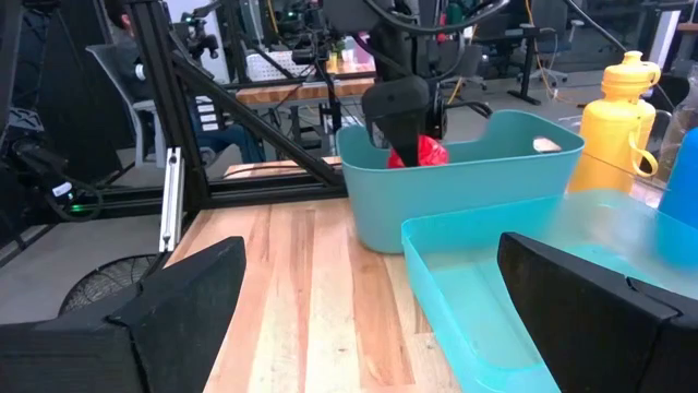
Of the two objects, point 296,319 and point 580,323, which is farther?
point 296,319

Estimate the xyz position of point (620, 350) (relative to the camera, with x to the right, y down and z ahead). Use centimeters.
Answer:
(5.2, 3.0, 6.6)

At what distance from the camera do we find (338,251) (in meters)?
0.443

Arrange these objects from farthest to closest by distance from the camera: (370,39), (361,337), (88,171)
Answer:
(88,171)
(370,39)
(361,337)

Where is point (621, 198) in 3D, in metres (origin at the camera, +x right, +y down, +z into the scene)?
(0.302, 0.004, 0.385)

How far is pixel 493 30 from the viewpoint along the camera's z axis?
3.594 meters

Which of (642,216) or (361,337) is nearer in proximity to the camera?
(361,337)

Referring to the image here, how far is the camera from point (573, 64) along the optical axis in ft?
15.357

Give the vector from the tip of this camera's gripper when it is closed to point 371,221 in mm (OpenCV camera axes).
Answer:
(18, 11, 295)

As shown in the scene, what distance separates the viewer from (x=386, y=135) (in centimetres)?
36.9

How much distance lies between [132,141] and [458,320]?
3833mm

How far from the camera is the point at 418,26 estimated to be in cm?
33.4

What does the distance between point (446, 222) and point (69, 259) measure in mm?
2352

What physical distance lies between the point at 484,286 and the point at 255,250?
0.907ft

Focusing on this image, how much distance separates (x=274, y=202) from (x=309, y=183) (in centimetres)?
6.5

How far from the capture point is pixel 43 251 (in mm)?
2085

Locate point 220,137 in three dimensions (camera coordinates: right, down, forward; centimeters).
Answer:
(-59.6, -27.5, 168.6)

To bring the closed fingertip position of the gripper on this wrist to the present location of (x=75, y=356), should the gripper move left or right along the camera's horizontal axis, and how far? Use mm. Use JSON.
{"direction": "left", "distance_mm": 47}

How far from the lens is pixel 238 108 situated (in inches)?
19.68

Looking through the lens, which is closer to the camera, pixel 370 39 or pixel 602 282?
pixel 602 282

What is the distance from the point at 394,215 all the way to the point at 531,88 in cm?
474.1

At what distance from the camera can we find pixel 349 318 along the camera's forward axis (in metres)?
0.344

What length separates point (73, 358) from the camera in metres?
0.047

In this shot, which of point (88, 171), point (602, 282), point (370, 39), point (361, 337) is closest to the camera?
point (602, 282)

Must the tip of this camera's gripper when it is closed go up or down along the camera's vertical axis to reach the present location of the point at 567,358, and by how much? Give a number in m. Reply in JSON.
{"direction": "down", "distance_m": 0.019}

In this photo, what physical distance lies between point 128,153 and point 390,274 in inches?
144.92

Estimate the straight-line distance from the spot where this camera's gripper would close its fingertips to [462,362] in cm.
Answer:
18.6
